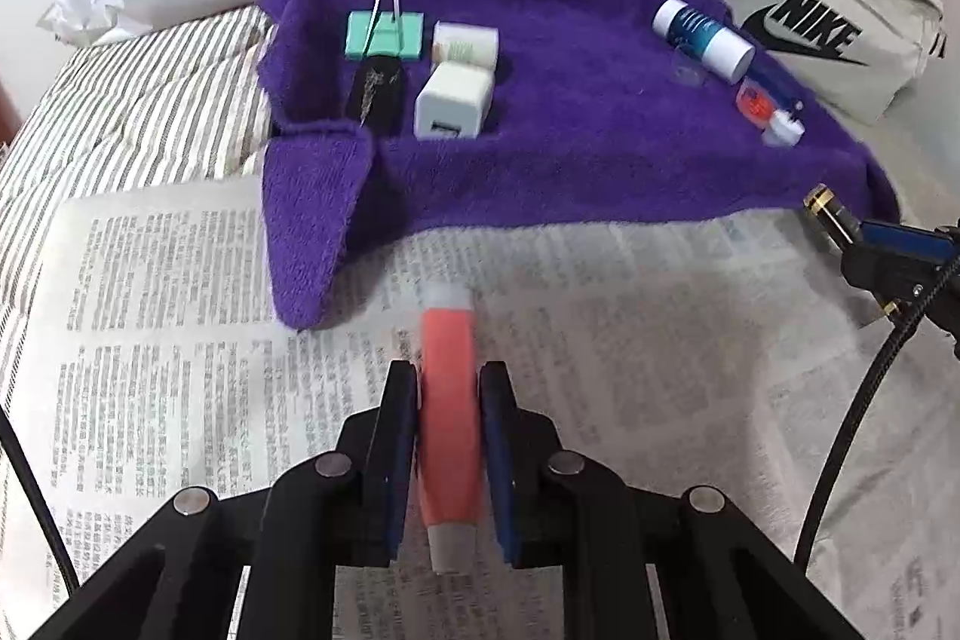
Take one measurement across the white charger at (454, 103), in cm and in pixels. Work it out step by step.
Real size ≈ 2.8 cm
Opposite edges: (418, 95), (487, 111)
Apparent size = √((487 − 418)² + (111 − 95)²) = 71 px
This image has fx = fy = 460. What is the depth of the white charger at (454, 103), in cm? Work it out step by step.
Depth = focal length × real size ÷ apparent size = 460 × 2.8 ÷ 71 = 18.1 cm
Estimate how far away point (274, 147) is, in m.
0.137
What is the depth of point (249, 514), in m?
0.067
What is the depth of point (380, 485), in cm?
7.5
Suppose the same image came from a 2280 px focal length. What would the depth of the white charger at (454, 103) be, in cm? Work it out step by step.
Depth = focal length × real size ÷ apparent size = 2280 × 2.8 ÷ 71 = 89.9 cm
